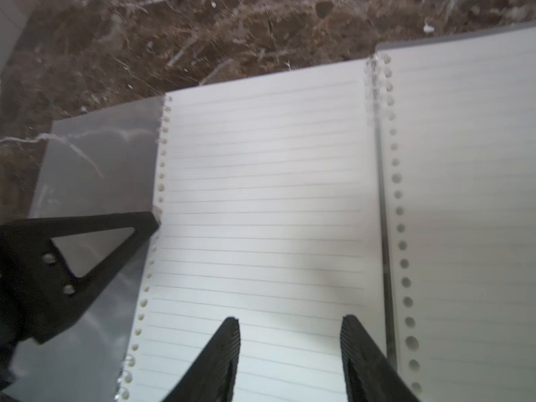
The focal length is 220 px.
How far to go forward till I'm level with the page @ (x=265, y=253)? 2.5 inches more.
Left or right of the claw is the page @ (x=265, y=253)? From what I can see, left.
